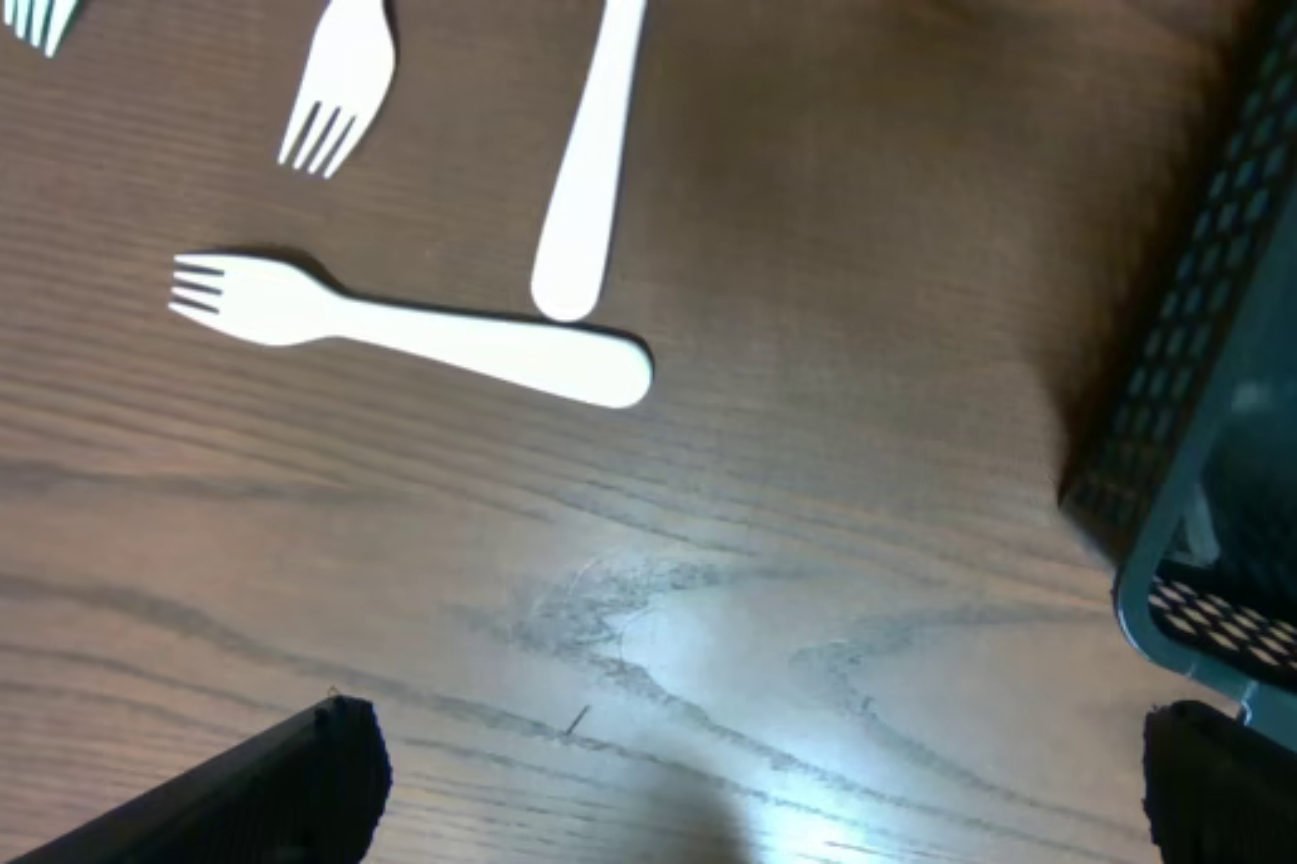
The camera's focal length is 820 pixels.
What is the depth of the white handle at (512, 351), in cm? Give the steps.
Real span ≈ 10.7 cm
Opposite edges: (328, 314), (649, 379)
Span in pixels = √((649 − 328)² + (379 − 314)²) = 328 px
Distance = focal length × real span ÷ span in pixels = 820 × 10.7 ÷ 328 = 26.8 cm
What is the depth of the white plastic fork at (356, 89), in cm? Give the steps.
Real span ≈ 2.6 cm
Opposite edges: (305, 74), (384, 98)
Span in pixels = √((384 − 305)² + (98 − 74)²) = 83 px
Distance = focal length × real span ÷ span in pixels = 820 × 2.6 ÷ 83 = 25.7 cm
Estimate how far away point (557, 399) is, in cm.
27.2
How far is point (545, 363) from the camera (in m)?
0.269
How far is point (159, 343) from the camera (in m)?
0.270
